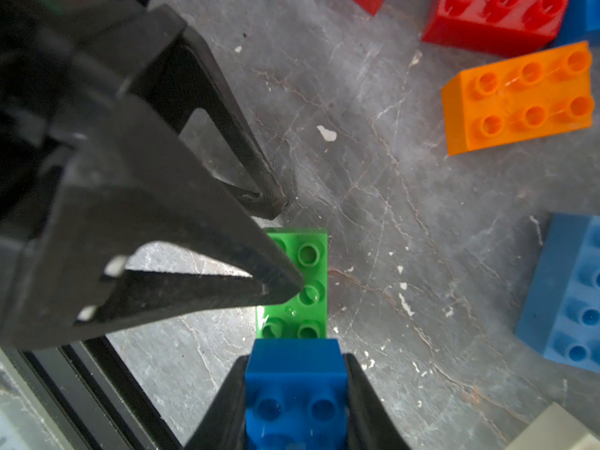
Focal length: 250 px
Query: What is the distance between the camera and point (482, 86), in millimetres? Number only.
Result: 109
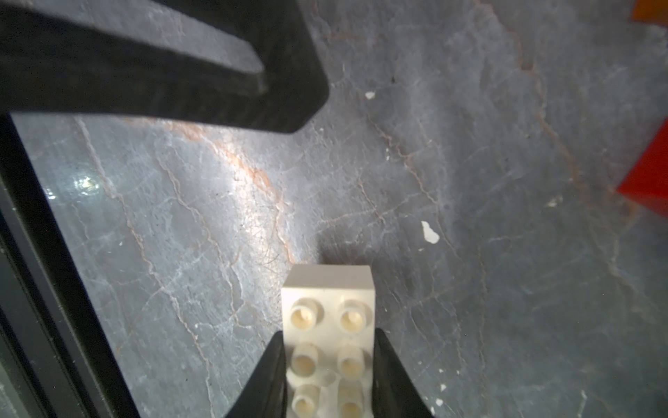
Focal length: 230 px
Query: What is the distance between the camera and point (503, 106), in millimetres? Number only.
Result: 98
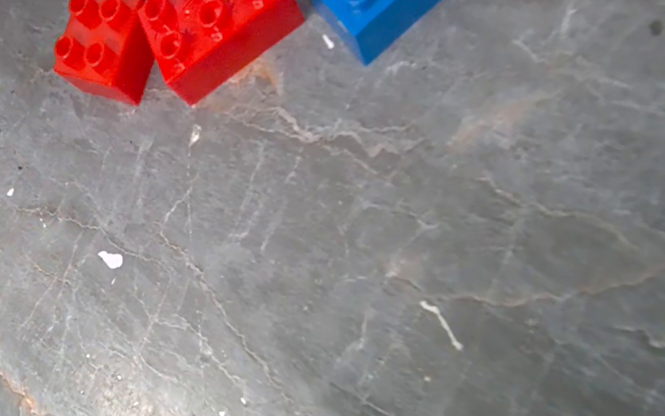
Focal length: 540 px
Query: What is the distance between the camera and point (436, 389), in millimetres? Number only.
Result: 160
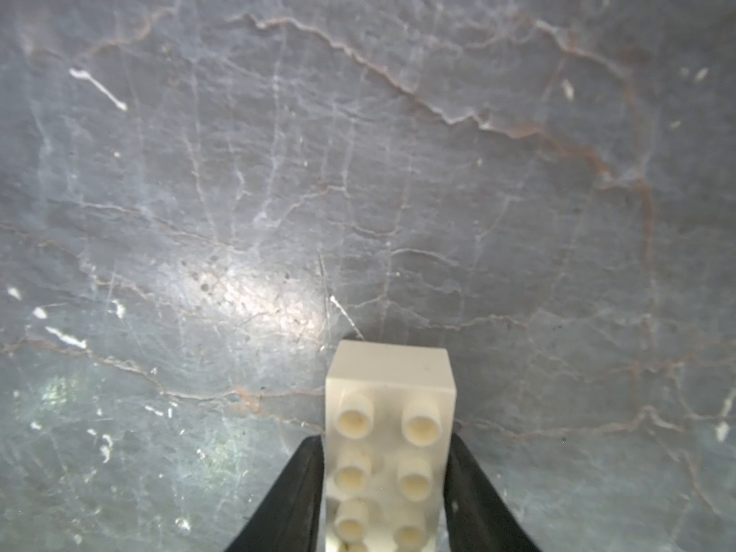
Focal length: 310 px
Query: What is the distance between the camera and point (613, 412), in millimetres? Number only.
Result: 90
